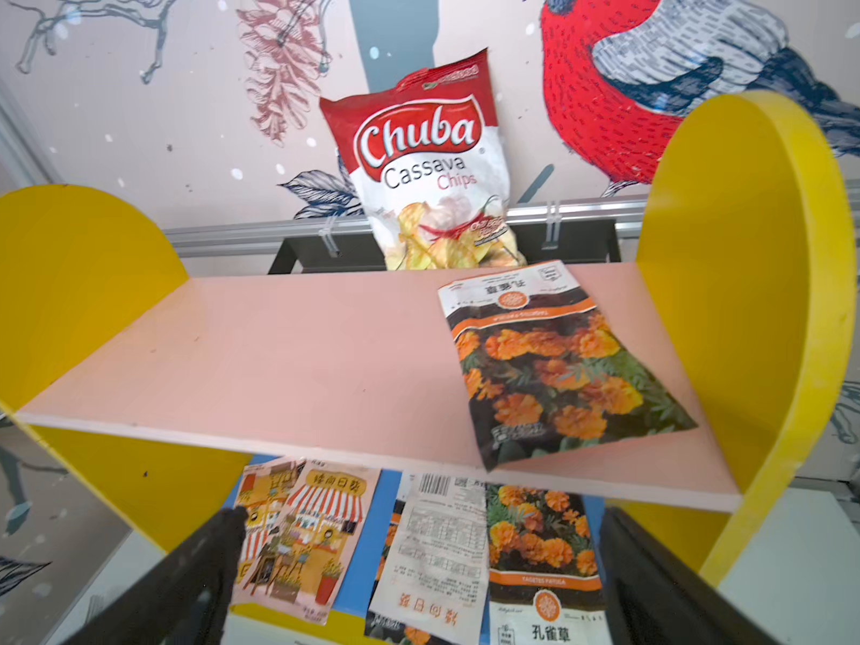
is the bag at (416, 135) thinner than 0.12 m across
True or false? False
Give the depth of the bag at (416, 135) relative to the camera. 35.8 cm
